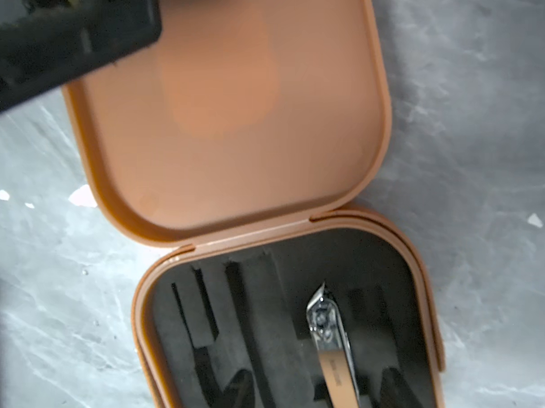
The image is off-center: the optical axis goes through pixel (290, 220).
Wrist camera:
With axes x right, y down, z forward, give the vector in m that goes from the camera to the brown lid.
(-0.024, -0.028, 0.104)
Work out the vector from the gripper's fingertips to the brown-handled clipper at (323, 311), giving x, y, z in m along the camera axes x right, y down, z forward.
(0.007, -0.020, 0.010)
